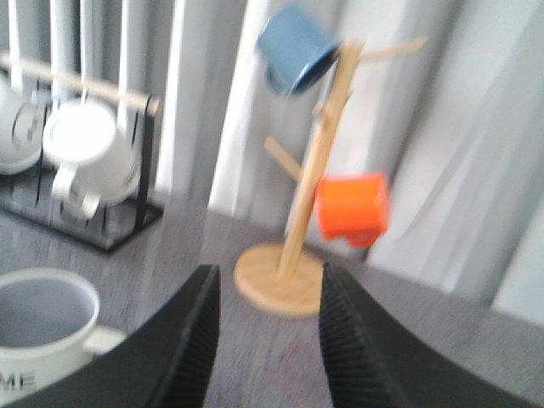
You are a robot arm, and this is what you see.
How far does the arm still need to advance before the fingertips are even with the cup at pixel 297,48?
36.2 centimetres forward.
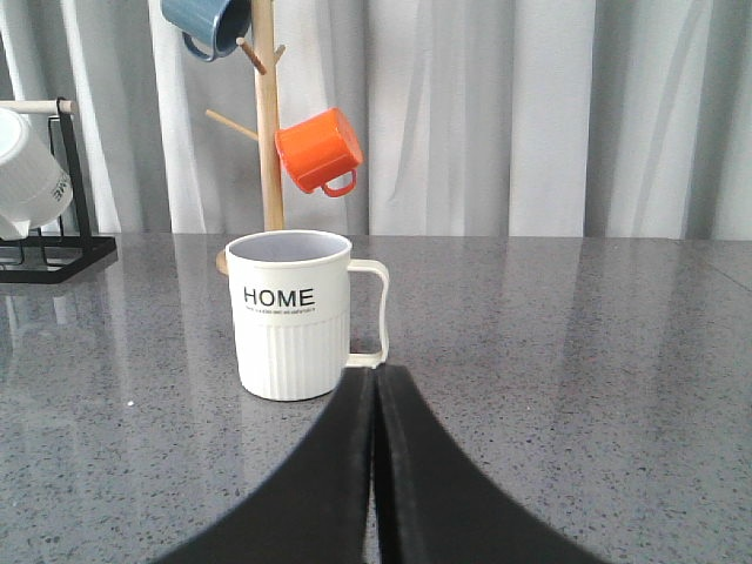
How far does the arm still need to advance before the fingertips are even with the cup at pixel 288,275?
22.5 centimetres forward.
